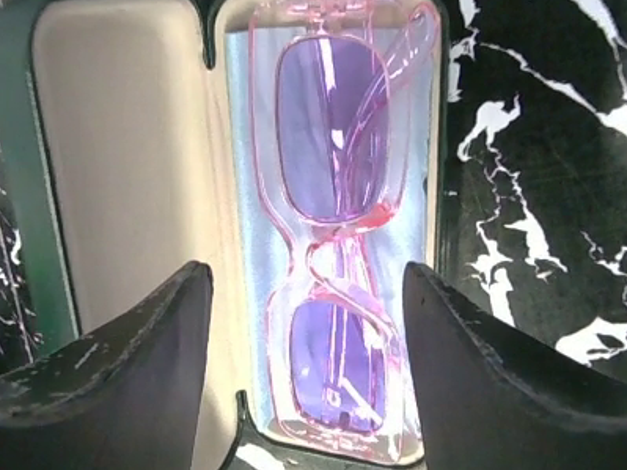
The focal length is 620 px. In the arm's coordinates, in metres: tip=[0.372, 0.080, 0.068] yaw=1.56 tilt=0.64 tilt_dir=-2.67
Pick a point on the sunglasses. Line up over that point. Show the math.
Sunglasses: pixel (337, 261)
Going straight down, the gripper lands at: (360, 213)
Gap right in the picture ~ -0.009 m
Gap up in the picture ~ -0.018 m
Picture right, in the arm's axes = (cos(yaw), sin(yaw)) = (cos(1.56), sin(1.56)) = (0.011, 1.000)
Picture up, in the arm's axes = (-sin(yaw), cos(yaw)) = (-1.000, 0.011)
Move = gap right * picture right + gap up * picture up = -0.009 * (0.011, 1.000) + (-0.018) * (-1.000, 0.011) = (0.018, -0.009) m
Goal = tip + move = (0.372, 0.080) + (0.018, -0.009) = (0.390, 0.071) m
Distance to move = sqrt(0.018**2 + (-0.009)**2) = 0.02012 m
Already lined up (within 0.02 m)? 0.02012 >= 0.02, so no
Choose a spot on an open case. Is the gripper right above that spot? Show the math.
Open case: pixel (112, 151)
Going straight down, the gripper lands at: (360, 213)
Gap right in the picture ~ -0.053 m
Gap up in the picture ~ 0.027 m
Picture right, in the arm's axes = (cos(yaw), sin(yaw)) = (cos(1.56), sin(1.56)) = (0.011, 1.000)
Picture up, in the arm's axes = (-sin(yaw), cos(yaw)) = (-1.000, 0.011)
Move = gap right * picture right + gap up * picture up = -0.053 * (0.011, 1.000) + 0.027 * (-1.000, 0.011) = (-0.028, -0.053) m
Goal = tip + move = (0.372, 0.080) + (-0.028, -0.053) = (0.344, 0.027) m
Distance to move = sqrt((-0.028)**2 + (-0.053)**2) = 0.060 m
Lined up (within 0.02 m)? 0.060 >= 0.02, so no
